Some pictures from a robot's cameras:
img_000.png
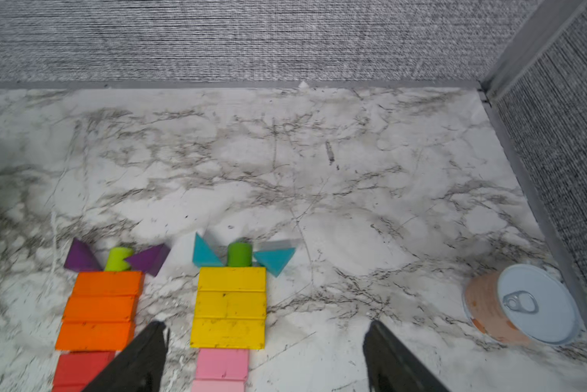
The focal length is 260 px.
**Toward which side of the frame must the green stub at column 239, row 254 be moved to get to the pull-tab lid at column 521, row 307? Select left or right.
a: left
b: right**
b

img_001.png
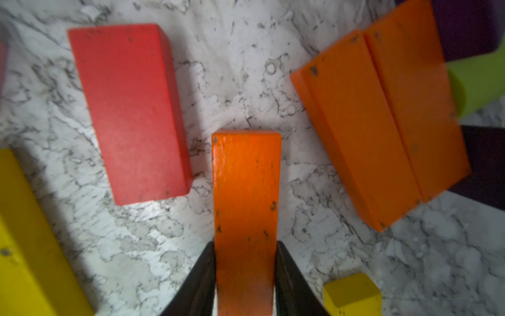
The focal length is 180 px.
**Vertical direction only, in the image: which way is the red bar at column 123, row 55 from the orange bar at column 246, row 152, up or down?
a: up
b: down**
a

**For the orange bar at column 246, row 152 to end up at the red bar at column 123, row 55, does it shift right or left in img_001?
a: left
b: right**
a

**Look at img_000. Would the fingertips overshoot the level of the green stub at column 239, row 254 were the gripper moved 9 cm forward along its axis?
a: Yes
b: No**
b

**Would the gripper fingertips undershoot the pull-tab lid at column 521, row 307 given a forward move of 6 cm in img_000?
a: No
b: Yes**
b

